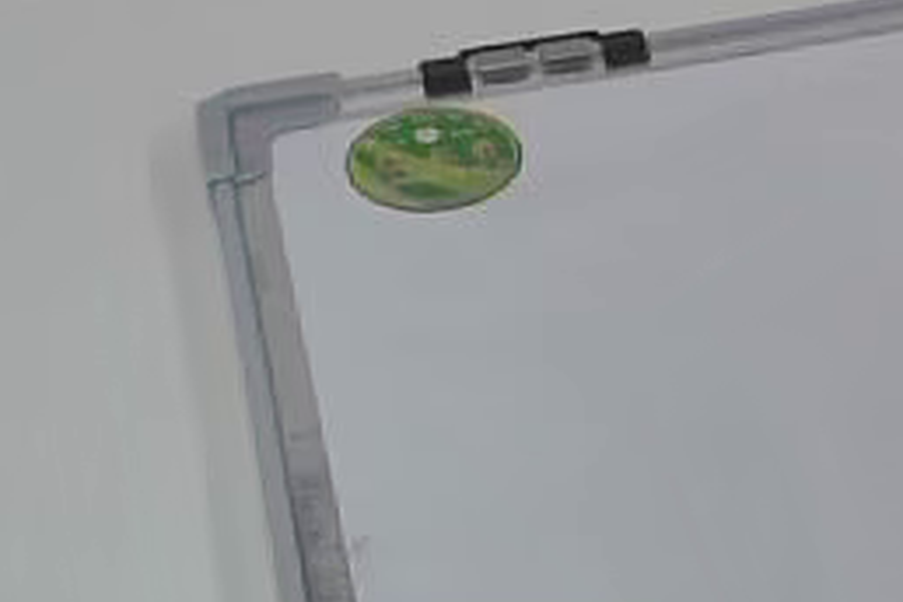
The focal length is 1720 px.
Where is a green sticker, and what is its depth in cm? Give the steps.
Position in the image: (432, 155)
Edges: (348, 161), (519, 161)
Size in the image = 519 - 348 = 171 px
Real size ≈ 5.5 cm
Distance = focal length × real size / size in the image = 1720 × 5.5 / 171 = 55.3 cm
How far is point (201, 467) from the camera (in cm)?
46.3
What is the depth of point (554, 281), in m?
0.511
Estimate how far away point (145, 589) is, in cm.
43.4
